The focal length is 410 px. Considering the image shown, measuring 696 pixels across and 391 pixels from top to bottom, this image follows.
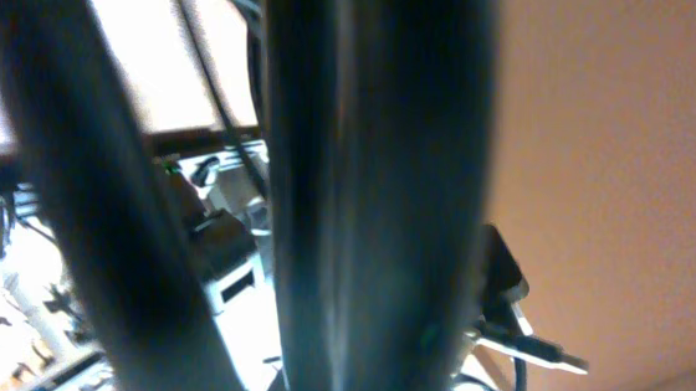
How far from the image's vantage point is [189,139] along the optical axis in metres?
0.45

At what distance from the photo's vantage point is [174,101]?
1.249ft

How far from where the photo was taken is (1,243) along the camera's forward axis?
1.012 feet

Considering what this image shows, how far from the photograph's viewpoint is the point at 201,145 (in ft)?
1.50

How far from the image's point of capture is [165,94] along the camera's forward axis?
0.36 metres
